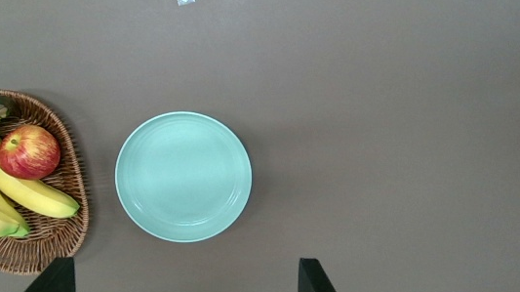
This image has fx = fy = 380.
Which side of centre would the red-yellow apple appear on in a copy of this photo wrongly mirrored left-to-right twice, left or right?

left

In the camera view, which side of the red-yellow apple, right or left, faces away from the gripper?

left

